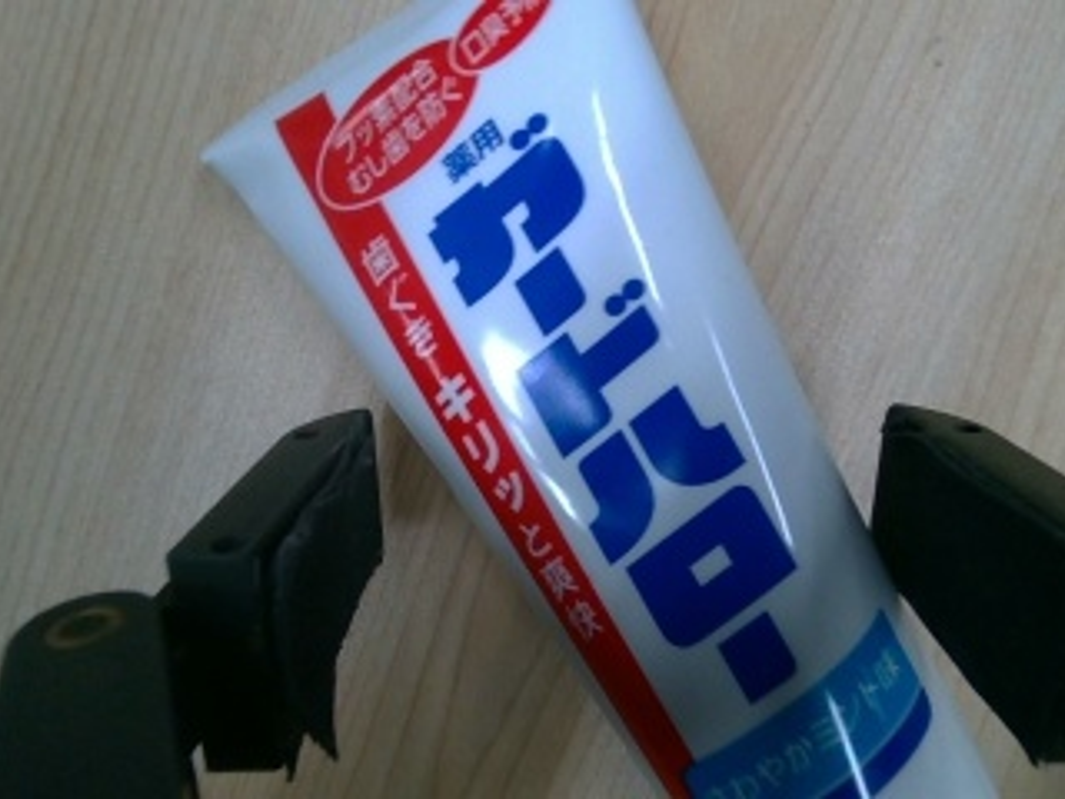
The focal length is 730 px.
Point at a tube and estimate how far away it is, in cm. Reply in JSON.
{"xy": [594, 384], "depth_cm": 8.7}
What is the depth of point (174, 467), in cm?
11.1
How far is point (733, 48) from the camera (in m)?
0.11
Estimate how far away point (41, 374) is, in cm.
10.8
